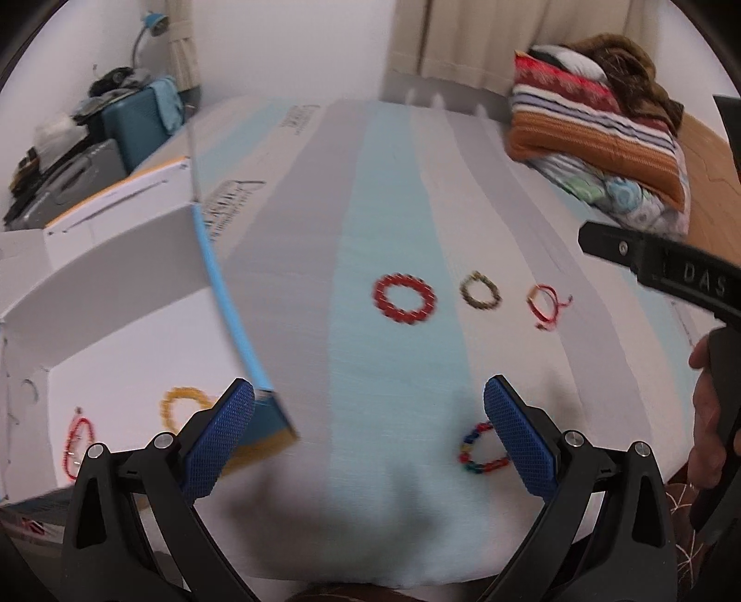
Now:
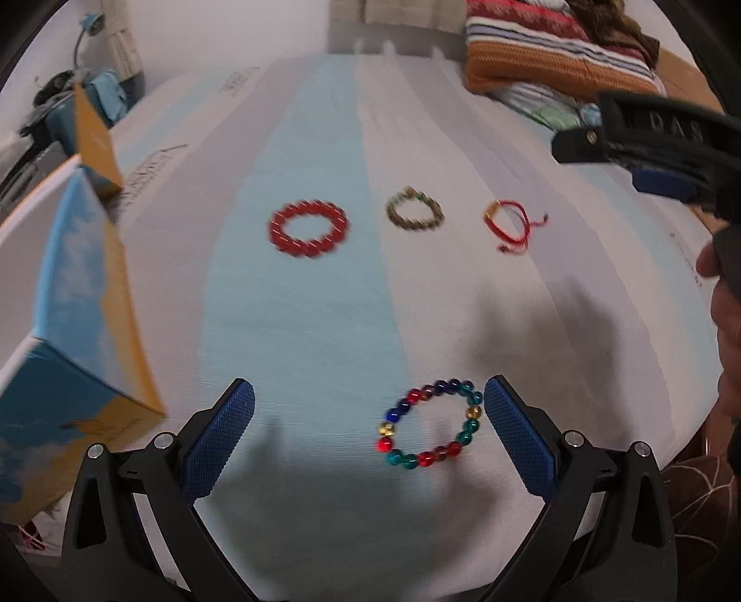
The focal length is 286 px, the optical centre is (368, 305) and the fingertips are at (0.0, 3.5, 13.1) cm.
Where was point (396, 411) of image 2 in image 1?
[471, 437]
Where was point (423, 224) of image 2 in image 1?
[487, 305]
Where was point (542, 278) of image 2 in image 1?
[564, 350]
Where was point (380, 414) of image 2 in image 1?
[460, 438]
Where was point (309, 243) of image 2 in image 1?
[408, 313]
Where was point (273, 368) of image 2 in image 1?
[389, 406]
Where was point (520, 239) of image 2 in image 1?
[551, 318]
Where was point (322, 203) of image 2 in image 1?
[413, 278]
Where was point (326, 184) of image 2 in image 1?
[412, 259]
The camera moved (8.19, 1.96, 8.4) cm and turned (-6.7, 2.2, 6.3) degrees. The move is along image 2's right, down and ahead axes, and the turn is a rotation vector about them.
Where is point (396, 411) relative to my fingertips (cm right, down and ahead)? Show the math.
Same point in image 1: (471, 437)
Lens distortion: too large to triangulate
Estimated depth ≈ 16.8 cm
Right of the camera ≈ 1.7 cm
Down from the camera ≈ 6.6 cm
Offset = (right, down, depth) - fingertips = (1.7, 6.6, 16.8) - (0.0, 3.5, 13.1) = (1.7, 3.1, 3.7) cm
Between the fingers? no
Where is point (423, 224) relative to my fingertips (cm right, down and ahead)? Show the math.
Same point in image 1: (487, 305)
Lens distortion: too large to triangulate
Estimated depth ≈ 25.4 cm
Right of the camera ≈ 5.1 cm
Down from the camera ≈ -7.5 cm
Offset = (right, down, depth) - fingertips = (5.1, -7.5, 25.4) - (0.0, 3.5, 13.1) = (5.1, -11.0, 12.3) cm
Between the fingers? no
